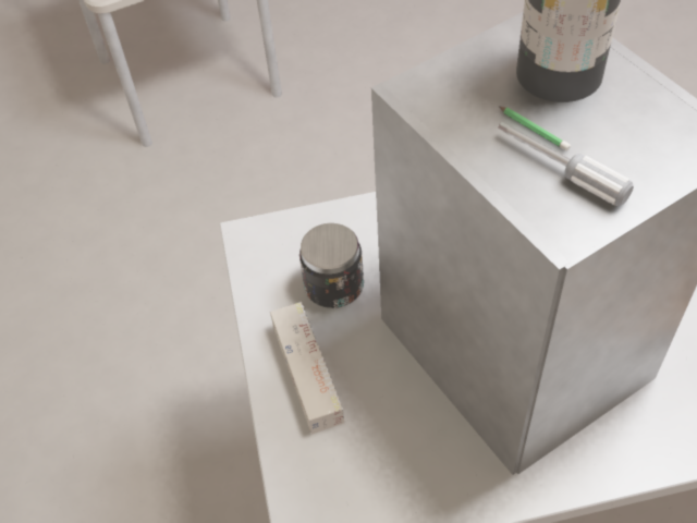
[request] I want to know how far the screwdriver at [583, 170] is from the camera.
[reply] 80.6 cm.
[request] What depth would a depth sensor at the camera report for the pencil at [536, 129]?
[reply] 86.5 cm.
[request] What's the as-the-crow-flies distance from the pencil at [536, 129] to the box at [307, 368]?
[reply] 47.7 cm.
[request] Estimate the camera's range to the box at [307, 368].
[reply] 118.1 cm.
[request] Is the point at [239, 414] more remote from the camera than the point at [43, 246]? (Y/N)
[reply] N.
